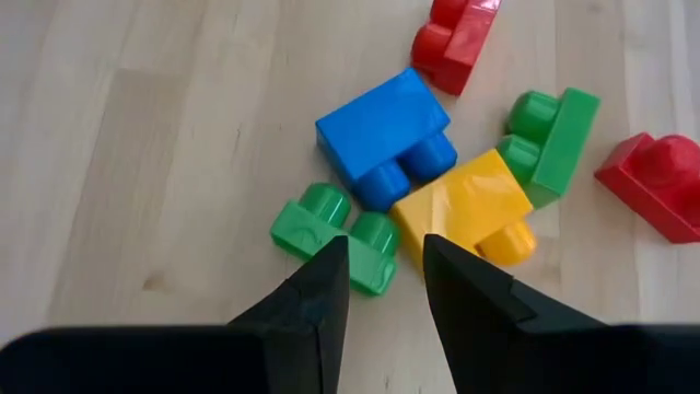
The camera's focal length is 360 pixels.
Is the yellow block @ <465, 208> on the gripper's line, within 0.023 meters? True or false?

false

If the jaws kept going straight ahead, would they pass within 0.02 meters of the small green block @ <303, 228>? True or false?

false

